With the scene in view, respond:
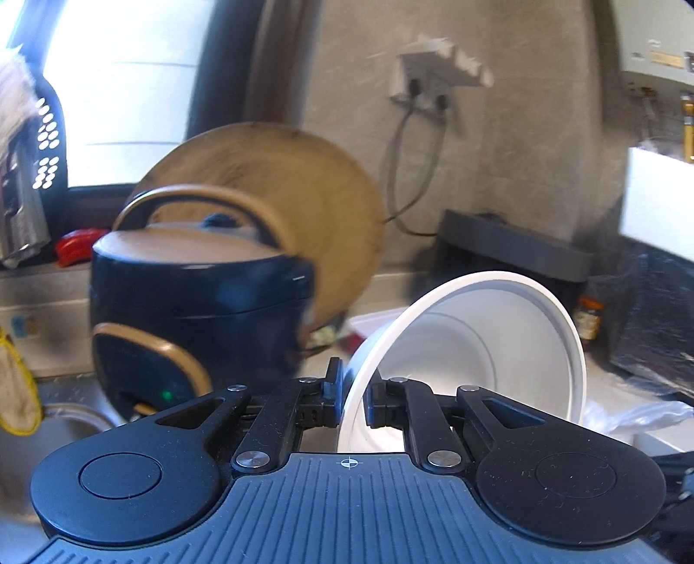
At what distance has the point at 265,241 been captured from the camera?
0.865ft

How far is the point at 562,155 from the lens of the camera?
0.620 m

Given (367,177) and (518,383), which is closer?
(518,383)

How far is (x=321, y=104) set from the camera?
0.505 meters

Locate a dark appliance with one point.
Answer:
(515, 256)

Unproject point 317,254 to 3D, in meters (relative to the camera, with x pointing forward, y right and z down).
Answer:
(0.474, -0.047, -0.052)

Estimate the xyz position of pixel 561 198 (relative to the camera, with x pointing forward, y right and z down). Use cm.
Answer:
(64.4, 51.8, -22.1)

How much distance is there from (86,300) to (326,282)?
1.198 ft

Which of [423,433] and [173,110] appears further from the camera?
[173,110]

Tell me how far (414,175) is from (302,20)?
1.364 ft

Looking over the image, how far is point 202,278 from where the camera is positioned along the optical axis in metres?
0.198

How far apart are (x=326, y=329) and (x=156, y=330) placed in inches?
12.26

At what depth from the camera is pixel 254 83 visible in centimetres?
48.6

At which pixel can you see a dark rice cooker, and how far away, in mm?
[195,299], 198 mm

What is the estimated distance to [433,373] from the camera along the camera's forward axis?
0.180m

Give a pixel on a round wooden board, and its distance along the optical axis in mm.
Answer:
[303,208], 464 mm

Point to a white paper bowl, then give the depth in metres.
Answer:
(477, 347), 0.172 metres

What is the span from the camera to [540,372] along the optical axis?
0.153m

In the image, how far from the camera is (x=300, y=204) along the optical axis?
0.462 meters

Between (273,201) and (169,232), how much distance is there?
0.202 m

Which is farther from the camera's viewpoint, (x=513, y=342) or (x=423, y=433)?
(x=513, y=342)

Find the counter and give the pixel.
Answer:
[625,390]
